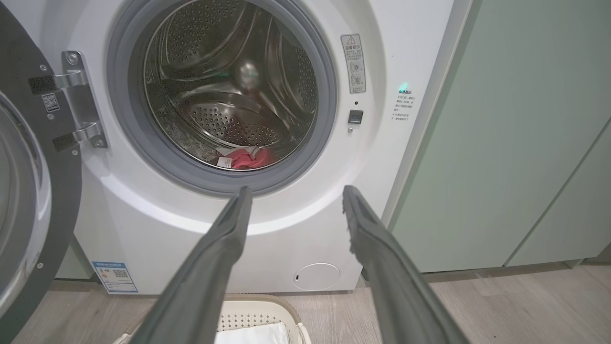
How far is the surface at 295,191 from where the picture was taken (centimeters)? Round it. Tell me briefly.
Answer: Around 45 centimeters.
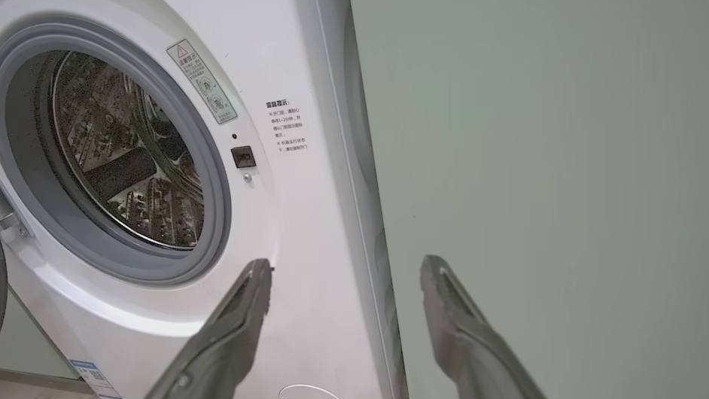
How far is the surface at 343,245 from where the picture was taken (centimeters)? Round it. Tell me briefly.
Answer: Around 39 centimeters.
